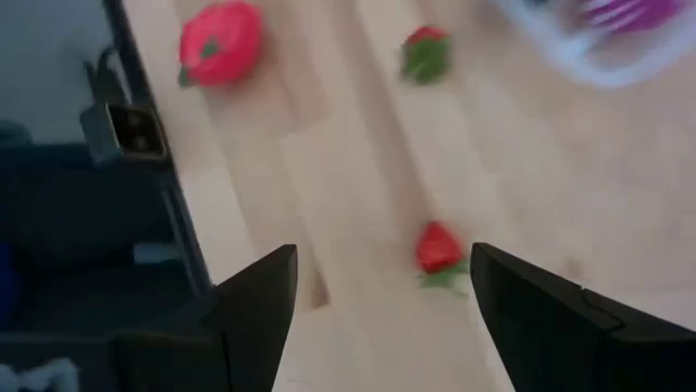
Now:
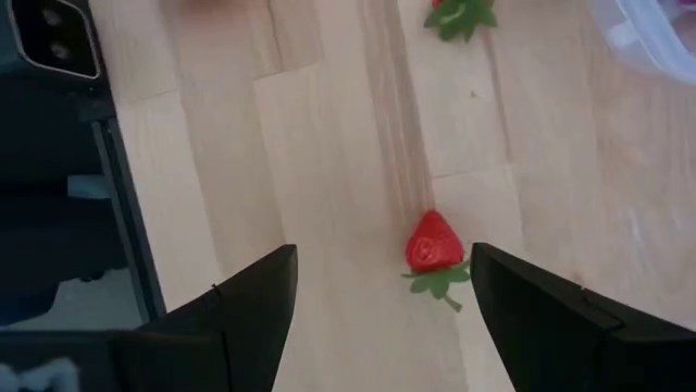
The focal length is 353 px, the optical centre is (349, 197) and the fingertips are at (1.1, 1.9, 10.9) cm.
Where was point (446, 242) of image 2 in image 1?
[448, 242]
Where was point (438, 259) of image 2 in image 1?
[442, 257]
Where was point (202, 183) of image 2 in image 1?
[249, 226]
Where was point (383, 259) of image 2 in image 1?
[397, 264]
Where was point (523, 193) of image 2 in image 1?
[504, 195]
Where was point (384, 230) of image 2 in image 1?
[395, 241]
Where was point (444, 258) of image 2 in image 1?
[447, 256]
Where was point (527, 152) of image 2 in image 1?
[500, 162]
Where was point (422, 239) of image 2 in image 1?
[427, 242]
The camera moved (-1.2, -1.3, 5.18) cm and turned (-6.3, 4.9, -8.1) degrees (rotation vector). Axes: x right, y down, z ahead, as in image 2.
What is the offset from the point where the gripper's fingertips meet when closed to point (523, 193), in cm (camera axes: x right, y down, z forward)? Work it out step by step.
In image 1: (504, 195)
Lens distortion: small
Without the rotation = (504, 195) rotated by (6.3, -4.9, 8.1) degrees = (471, 176)
Shift in x = 471 − 523 = -52 px
Pixels from centre = 471 − 349 = 122 px
Depth = (focal length × move right − pixels from centre × move ahead) ÷ shift = (353 × (-1.2) − 122 × 5.18) ÷ (-52) = (-423.6 − 631.96) ÷ (-52) = -1055.56 ÷ (-52) = 20.3 cm
Right of the camera = (x − centre x) × depth ÷ focal length = (523 − 349) × 20.3 ÷ 353 = 10.0 cm
Down from the camera = (y − centre y) × depth ÷ focal length = (193 − 197) × 20.3 ÷ 353 = -0.2 cm
Offset = (right, down, depth) − fingertips = (10.0, -0.2, 20.3) − (1.1, 1.9, 10.9) = (8.9, -2.1, 9.4) cm
Between the fingers? no
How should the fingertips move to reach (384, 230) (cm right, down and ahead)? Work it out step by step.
In image 1: (395, 241)
Lens distortion: small
Without the rotation = (395, 241) rotated by (6.3, -4.9, 8.1) degrees = (361, 206)
Shift in y = 206 − 230 = -24 px
Pixels from centre = 206 − 197 = 9 px
Depth = (focal length × move down − pixels from centre × move ahead) ÷ shift = (353 × (-1.3) − 9 × 5.18) ÷ (-24) = (-458.9 − 46.62) ÷ (-24) = -505.52 ÷ (-24) = 21.1 cm
Right of the camera = (x − centre x) × depth ÷ focal length = (384 − 349) × 21.1 ÷ 353 = 2.1 cm
Down from the camera = (y − centre y) × depth ÷ focal length = (230 − 197) × 21.1 ÷ 353 = 2.0 cm
Offset = (right, down, depth) − fingertips = (2.1, 2.0, 21.1) − (1.1, 1.9, 10.9) = (1.0, 0.1, 10.2) cm
Between the fingers? no
